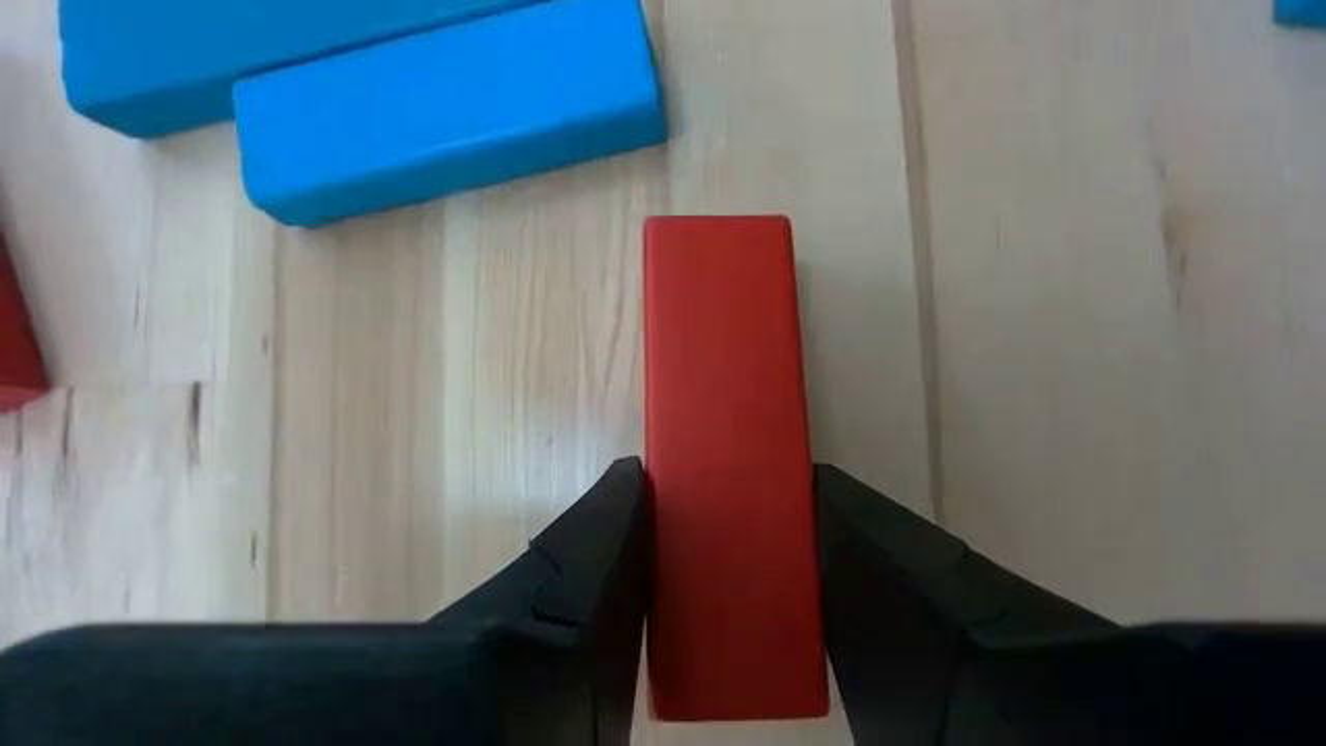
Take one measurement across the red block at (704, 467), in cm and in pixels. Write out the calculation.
Physical size ≈ 2.4 cm
Edges: (645, 469), (813, 466)
Size in pixels = sqrt((813 - 645)^2 + (469 - 466)^2) = 168 px
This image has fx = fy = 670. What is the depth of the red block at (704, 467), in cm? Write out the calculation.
Depth = focal length * physical size / size in pixels = 670 * 2.4 / 168 = 9.6 cm
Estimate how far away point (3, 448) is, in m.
0.130
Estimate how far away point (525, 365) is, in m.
0.124
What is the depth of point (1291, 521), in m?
0.110
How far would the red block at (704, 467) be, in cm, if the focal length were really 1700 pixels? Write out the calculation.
Depth = focal length * physical size / size in pixels = 1700 * 2.4 / 168 = 24.3 cm
